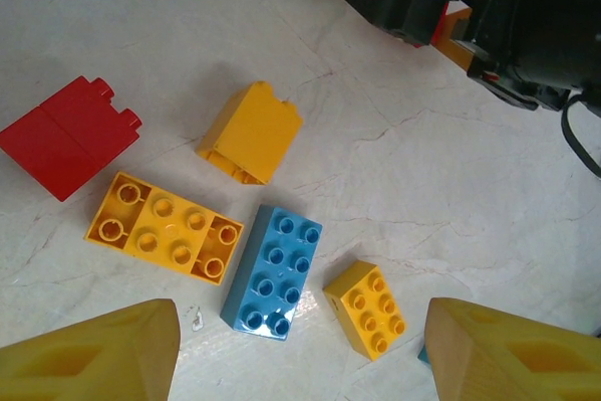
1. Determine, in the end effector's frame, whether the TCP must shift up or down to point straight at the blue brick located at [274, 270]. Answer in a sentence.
It's down.
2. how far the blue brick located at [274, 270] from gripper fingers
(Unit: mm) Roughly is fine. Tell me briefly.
Looks like 110 mm.
